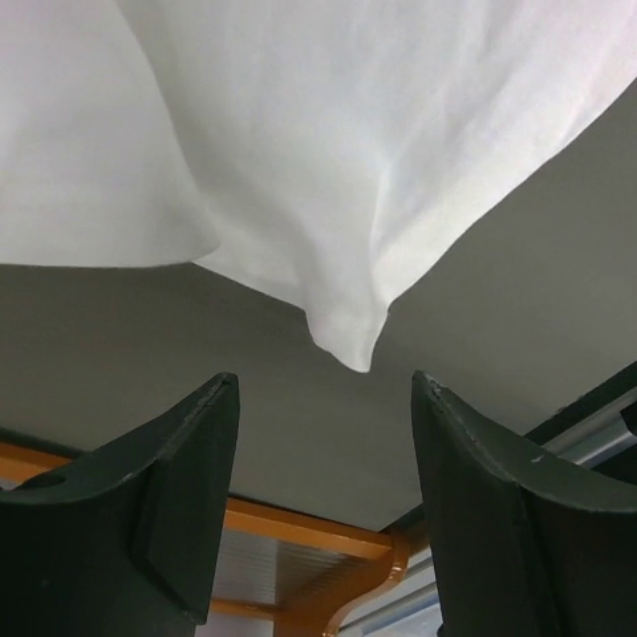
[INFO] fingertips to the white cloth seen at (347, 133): 3 inches
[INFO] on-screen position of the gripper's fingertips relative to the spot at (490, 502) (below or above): above
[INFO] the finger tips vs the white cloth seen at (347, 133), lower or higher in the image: lower
